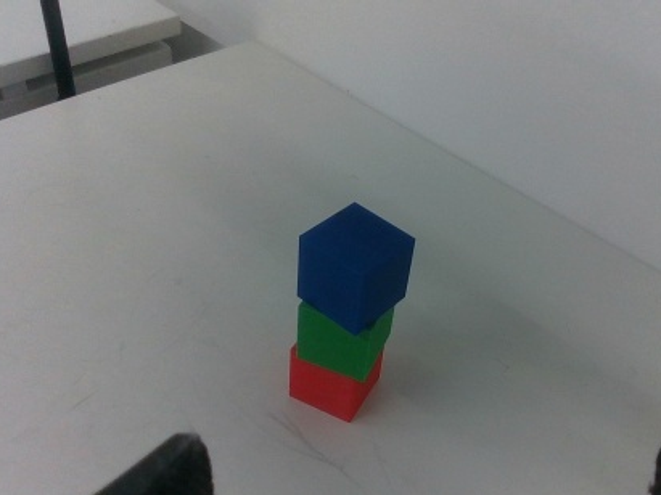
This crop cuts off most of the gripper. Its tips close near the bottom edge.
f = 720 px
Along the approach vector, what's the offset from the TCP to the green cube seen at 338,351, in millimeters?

333 millimeters

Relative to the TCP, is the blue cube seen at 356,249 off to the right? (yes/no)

No

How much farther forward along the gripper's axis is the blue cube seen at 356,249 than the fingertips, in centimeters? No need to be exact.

31 centimeters

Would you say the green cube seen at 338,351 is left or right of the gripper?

Left

